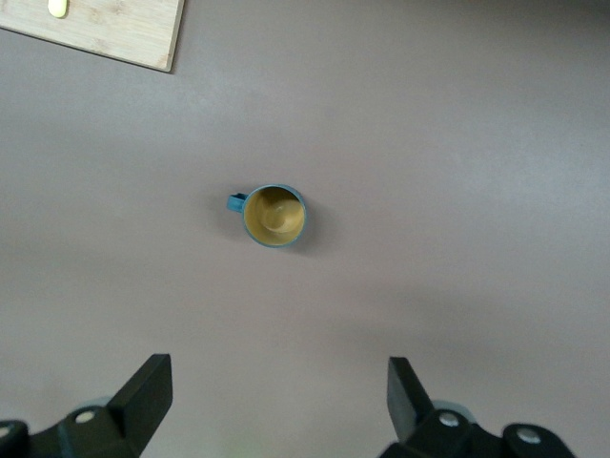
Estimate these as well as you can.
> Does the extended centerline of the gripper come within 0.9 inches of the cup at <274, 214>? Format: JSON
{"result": false}
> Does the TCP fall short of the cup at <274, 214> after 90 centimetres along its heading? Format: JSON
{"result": false}
